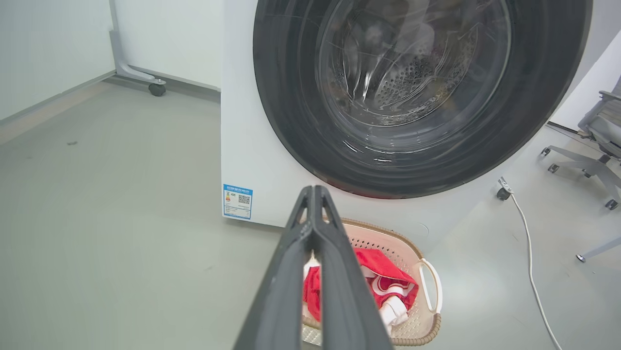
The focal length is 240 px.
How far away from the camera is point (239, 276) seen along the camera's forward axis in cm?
55.3

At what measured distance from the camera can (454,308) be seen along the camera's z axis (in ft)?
2.021

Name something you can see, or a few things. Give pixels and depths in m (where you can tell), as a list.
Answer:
- basket [383, 241]: 0.561 m
- office chair [596, 140]

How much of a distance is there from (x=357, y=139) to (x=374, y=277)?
31.2 cm

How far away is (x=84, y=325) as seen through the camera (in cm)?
40.7

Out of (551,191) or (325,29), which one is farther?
(551,191)

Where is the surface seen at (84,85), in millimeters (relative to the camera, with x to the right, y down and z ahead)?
(-972, -426, 957)

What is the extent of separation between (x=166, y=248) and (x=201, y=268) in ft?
0.337

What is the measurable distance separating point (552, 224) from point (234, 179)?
1448 mm

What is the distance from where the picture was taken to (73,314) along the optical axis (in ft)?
1.357

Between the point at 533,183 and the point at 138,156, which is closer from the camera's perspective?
the point at 138,156

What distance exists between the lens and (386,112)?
1.515ft

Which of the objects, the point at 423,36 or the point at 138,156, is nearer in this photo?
the point at 423,36

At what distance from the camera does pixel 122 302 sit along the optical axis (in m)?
0.454

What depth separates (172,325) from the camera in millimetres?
445

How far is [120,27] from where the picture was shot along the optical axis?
998mm

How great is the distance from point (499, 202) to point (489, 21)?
103.8cm

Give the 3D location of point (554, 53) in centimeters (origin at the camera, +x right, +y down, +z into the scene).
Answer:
(35.9, -19.5, 32.6)
